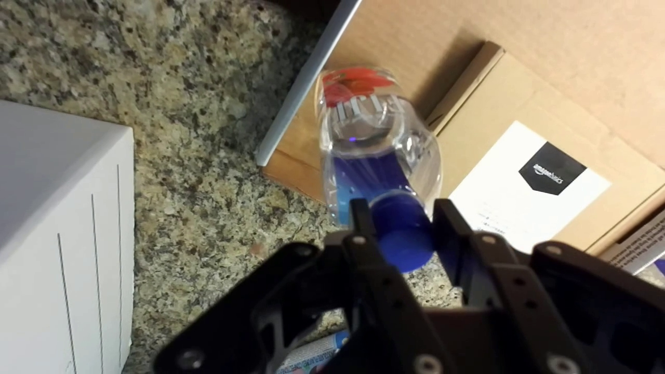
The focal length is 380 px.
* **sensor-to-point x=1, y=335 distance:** 190 mm
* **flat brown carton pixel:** x=561, y=124
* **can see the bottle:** True
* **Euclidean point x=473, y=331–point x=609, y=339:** 45 mm
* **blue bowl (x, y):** No blue bowl visible
